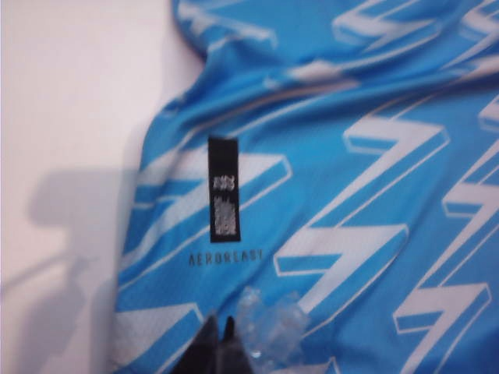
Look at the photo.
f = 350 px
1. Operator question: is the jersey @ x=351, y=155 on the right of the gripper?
Yes
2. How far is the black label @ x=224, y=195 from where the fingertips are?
The fingertips are 8.8 centimetres from the black label @ x=224, y=195.
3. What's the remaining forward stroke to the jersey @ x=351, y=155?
Something like 13.6 centimetres.
